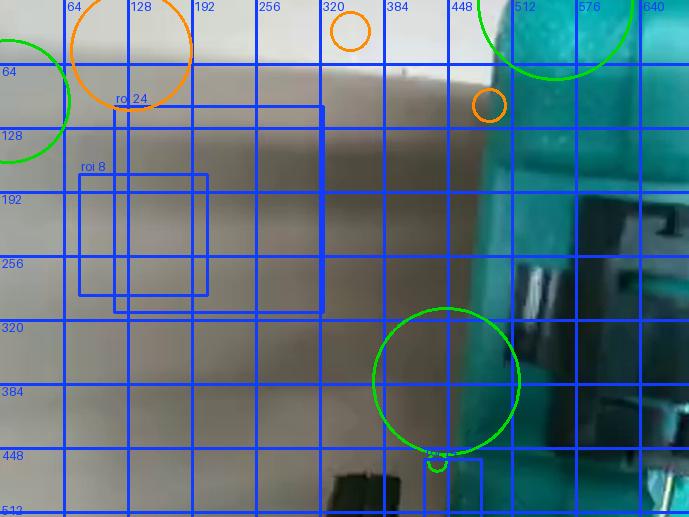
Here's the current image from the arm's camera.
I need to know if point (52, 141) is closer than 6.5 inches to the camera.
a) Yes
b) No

b) No

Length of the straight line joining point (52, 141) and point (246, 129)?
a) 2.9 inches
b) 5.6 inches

a) 2.9 inches

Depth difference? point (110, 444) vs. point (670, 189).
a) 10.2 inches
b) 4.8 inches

b) 4.8 inches

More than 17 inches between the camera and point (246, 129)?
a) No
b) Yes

a) No

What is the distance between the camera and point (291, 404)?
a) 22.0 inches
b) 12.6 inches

b) 12.6 inches

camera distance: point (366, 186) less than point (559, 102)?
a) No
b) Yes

a) No

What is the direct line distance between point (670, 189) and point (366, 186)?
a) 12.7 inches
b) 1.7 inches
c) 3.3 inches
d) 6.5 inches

d) 6.5 inches

